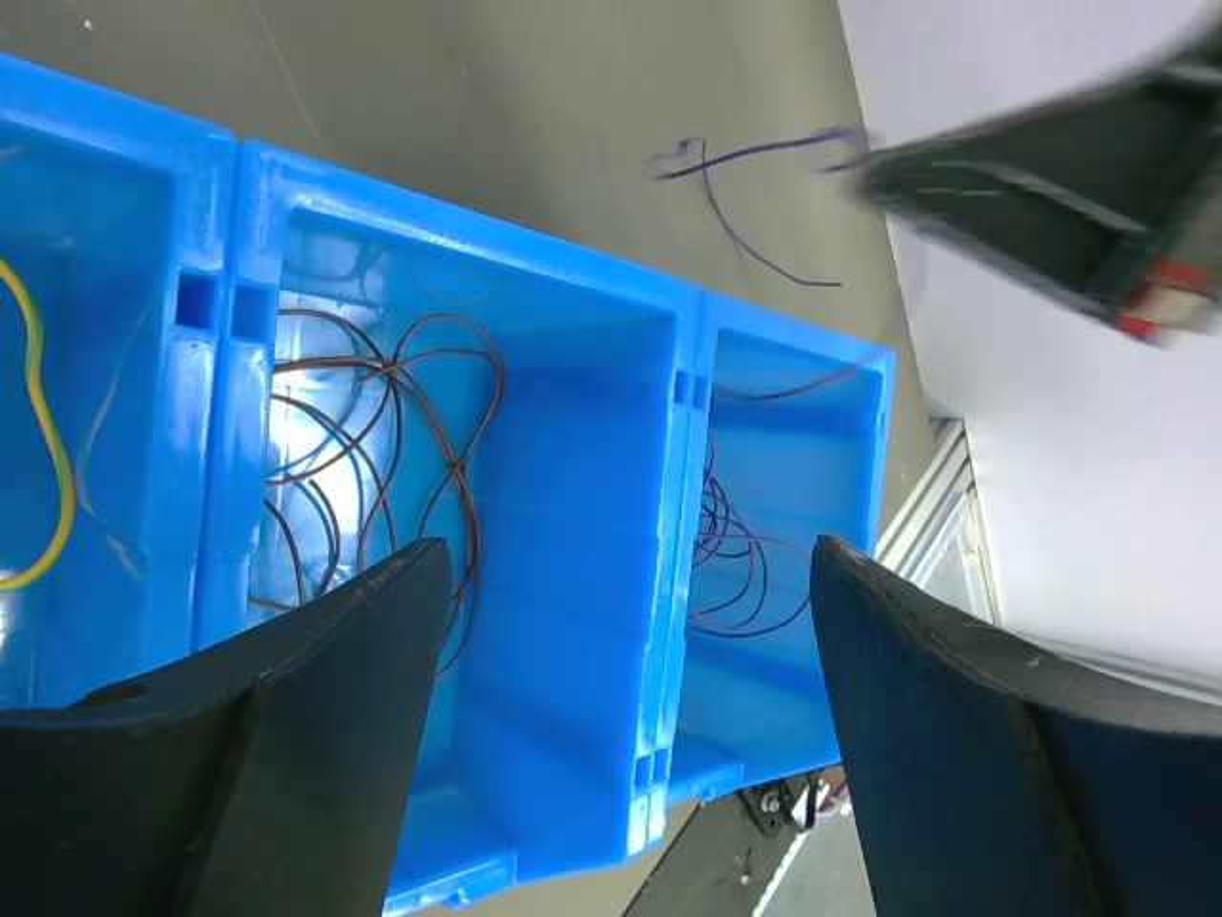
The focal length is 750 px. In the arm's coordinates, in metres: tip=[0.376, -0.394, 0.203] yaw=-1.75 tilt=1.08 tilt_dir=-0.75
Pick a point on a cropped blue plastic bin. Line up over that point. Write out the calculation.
Cropped blue plastic bin: at (799, 459)
Spot straight below the gripper: (296, 500)
Gap right in the picture ≈ 0.234 m
Gap up in the picture ≈ 0.011 m
Picture right, in the arm's axes = (cos(yaw), sin(yaw)) = (cos(-1.75), sin(-1.75)) = (-0.178, -0.984)
Picture up, in the arm's axes = (-sin(yaw), cos(yaw)) = (0.984, -0.178)
Move = gap right · picture right + gap up · picture up = 0.234 · (-0.178, -0.984) + 0.011 · (0.984, -0.178) = (-0.031, -0.232) m
Goal = tip + move = (0.376, -0.394) + (-0.031, -0.232) = (0.345, -0.626) m
Distance to move = √((-0.031)² + (-0.232)²) = 0.234 m
Lined up already (within 0.02 m)? 0.234 ≥ 0.02, so no
